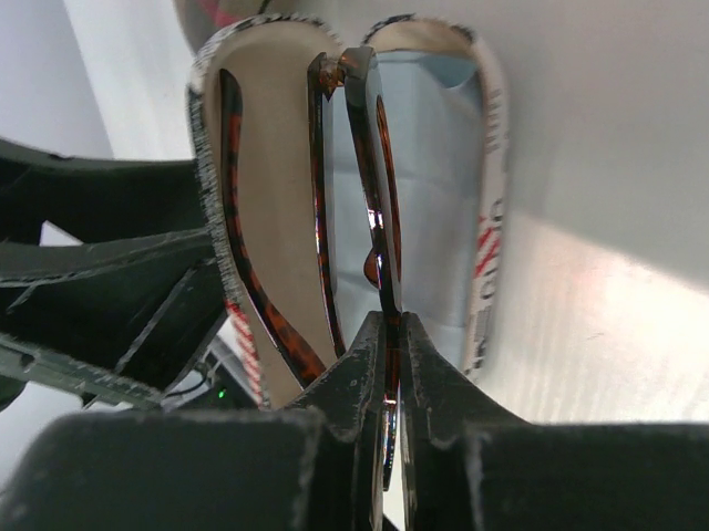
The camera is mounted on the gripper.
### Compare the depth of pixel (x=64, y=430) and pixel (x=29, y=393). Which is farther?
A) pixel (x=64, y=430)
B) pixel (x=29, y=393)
B) pixel (x=29, y=393)

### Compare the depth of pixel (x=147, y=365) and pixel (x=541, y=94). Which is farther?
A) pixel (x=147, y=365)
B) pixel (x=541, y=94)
A) pixel (x=147, y=365)

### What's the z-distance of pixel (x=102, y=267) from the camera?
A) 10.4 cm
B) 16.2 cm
B) 16.2 cm

